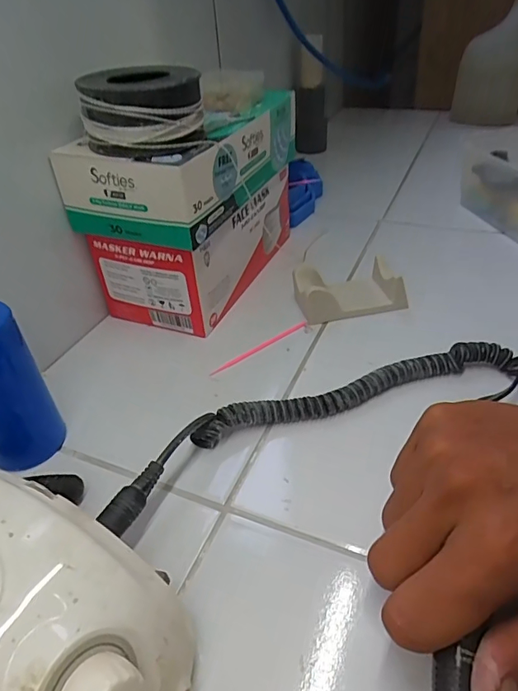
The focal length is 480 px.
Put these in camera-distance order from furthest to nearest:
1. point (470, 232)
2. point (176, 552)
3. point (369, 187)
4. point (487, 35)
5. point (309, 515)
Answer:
point (369, 187) > point (487, 35) > point (470, 232) > point (309, 515) > point (176, 552)

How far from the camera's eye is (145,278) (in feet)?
1.25

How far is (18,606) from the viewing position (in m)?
0.17

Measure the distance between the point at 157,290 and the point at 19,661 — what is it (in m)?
0.27

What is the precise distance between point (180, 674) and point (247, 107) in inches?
15.69

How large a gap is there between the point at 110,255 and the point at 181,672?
11.51 inches

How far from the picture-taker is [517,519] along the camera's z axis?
0.598 feet

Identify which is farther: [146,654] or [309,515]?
[309,515]

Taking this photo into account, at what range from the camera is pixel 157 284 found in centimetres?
38.2

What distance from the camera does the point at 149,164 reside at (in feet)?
1.01

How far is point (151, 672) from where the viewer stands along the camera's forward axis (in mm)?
181

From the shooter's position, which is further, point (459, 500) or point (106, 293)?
point (106, 293)

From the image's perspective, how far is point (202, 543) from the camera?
0.26 meters

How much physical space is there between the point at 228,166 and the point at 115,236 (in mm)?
100

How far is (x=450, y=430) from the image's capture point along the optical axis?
222 millimetres

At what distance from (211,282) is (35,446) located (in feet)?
0.58

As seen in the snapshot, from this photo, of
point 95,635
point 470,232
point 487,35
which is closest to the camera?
point 95,635

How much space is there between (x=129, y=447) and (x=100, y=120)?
247 millimetres

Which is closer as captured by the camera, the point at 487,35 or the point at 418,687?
the point at 418,687

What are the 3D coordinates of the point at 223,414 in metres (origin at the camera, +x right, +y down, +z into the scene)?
(-0.023, 0.045, 0.309)

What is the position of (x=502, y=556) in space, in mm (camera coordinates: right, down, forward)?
(90, 78, 177)

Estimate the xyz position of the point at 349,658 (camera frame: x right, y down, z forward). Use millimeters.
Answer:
(40, 140, 214)

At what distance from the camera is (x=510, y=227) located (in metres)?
0.49
